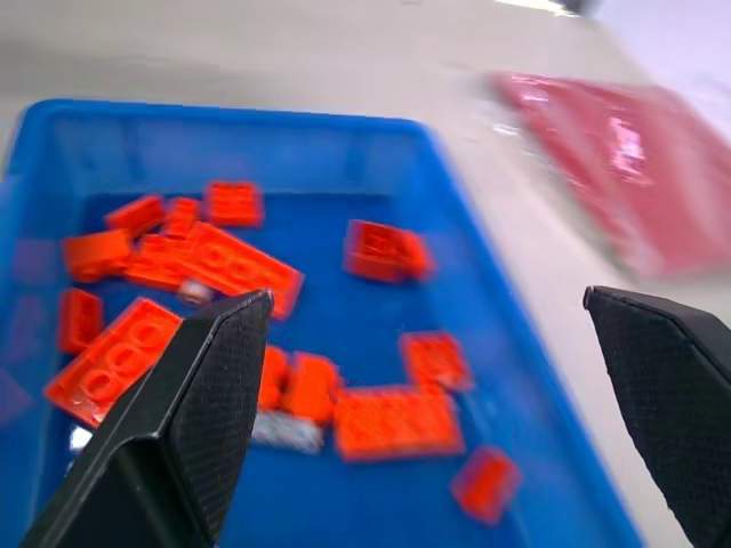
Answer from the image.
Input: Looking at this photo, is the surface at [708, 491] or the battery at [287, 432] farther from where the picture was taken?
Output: battery at [287, 432]
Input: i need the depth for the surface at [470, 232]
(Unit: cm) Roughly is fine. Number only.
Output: 25
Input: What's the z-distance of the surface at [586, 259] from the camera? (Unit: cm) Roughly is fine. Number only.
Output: 35
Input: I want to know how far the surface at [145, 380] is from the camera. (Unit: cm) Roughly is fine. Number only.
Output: 6
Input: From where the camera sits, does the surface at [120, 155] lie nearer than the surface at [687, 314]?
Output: Nope
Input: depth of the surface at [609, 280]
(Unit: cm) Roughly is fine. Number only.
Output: 35
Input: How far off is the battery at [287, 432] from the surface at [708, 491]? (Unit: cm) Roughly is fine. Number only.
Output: 16
